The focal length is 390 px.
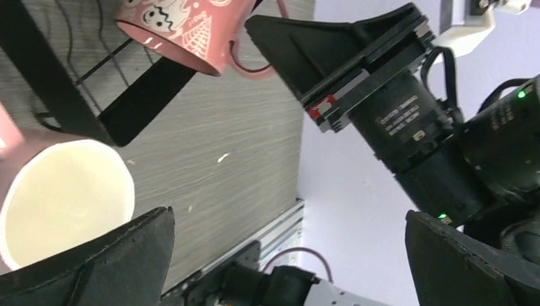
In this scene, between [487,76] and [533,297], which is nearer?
[533,297]

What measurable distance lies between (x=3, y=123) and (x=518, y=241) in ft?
0.994

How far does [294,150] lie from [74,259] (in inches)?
27.39

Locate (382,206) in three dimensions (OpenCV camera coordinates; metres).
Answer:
(0.233, 0.110, 0.791)

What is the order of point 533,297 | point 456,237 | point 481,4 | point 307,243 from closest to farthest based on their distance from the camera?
1. point 533,297
2. point 456,237
3. point 481,4
4. point 307,243

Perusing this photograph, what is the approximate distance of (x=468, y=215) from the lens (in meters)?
0.249

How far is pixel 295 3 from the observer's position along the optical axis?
0.676 meters

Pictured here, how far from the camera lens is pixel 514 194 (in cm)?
23.4

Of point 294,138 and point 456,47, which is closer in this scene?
point 456,47

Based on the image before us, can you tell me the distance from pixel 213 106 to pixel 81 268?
17.17 inches

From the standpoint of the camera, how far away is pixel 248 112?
596mm

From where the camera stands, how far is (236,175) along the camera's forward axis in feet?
1.965

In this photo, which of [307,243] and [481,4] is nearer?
[481,4]

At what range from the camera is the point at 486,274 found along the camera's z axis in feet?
0.269

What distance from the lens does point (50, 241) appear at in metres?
0.246

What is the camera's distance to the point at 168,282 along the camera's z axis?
1.612ft

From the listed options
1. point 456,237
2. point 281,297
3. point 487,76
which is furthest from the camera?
point 487,76

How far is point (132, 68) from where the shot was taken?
358 millimetres

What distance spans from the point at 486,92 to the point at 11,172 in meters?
0.701

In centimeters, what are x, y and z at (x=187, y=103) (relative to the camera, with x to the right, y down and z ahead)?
(-9.5, -5.8, 46.8)

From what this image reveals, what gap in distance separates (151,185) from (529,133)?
1.180ft

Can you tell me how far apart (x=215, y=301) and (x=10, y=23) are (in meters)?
0.462

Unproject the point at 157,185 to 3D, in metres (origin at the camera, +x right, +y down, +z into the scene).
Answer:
(-0.125, 0.037, 0.446)
